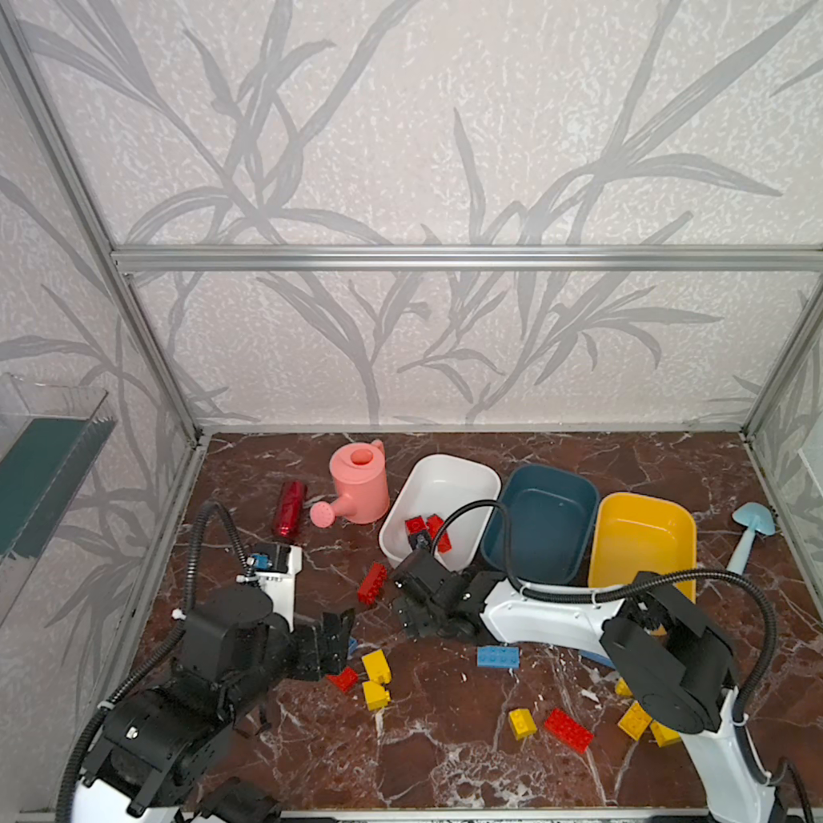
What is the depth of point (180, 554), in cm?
103.9
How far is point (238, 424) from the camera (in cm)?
126.9
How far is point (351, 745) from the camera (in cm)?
83.5
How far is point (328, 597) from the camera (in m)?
0.99
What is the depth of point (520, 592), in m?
0.64
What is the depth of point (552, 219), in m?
0.94
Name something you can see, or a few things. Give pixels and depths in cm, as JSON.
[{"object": "red lego", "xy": [562, 725], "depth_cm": 83.2}, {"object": "red lego", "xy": [368, 592], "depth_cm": 96.5}, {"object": "yellow lego", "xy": [523, 725], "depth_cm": 82.9}, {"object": "pink watering can", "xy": [358, 470], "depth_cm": 101.6}, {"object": "red handled tool", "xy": [290, 507], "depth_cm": 106.3}, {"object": "yellow lego", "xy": [377, 698], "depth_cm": 86.0}]
